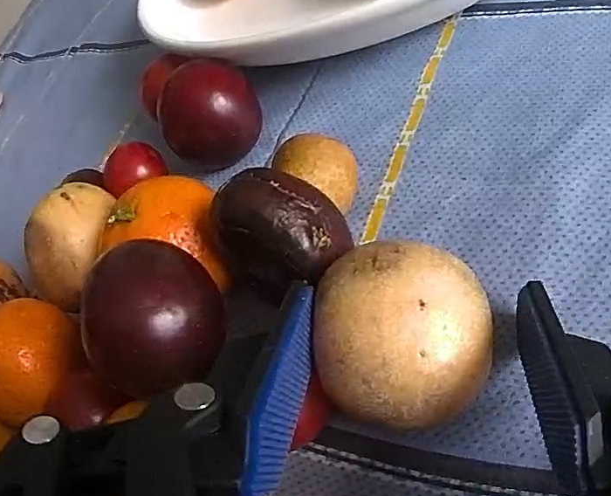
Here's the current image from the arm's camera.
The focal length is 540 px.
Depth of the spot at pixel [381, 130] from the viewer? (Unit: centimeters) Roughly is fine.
roughly 18 cm

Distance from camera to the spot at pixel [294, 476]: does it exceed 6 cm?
yes

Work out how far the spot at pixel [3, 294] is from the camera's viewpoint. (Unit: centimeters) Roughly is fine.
roughly 20 cm

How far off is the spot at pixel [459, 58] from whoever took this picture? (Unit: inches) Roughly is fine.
roughly 7 in

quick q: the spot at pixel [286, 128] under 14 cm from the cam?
no

